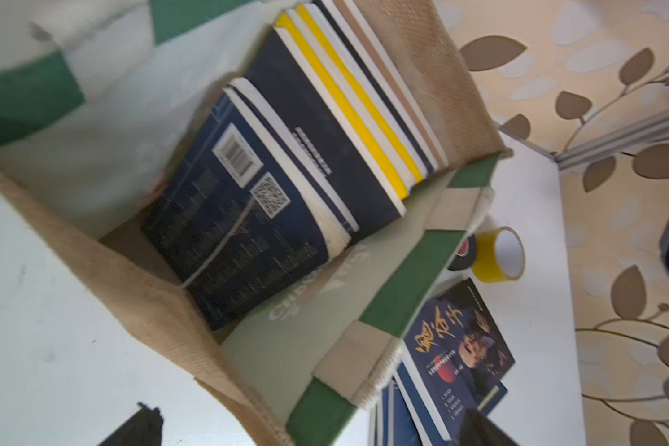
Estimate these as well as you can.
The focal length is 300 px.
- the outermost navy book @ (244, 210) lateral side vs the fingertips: left
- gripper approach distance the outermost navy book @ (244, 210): 15.9 cm
